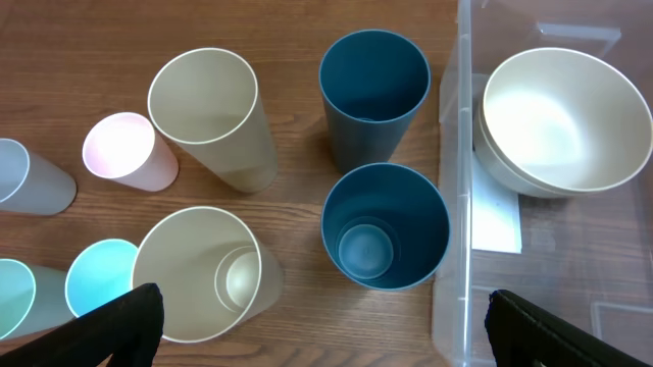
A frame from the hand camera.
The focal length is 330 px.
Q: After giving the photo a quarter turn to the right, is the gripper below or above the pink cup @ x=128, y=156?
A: below
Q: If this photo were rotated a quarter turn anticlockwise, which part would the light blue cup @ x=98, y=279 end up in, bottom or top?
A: bottom
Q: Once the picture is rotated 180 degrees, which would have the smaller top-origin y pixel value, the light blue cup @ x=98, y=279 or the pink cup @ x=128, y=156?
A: the light blue cup
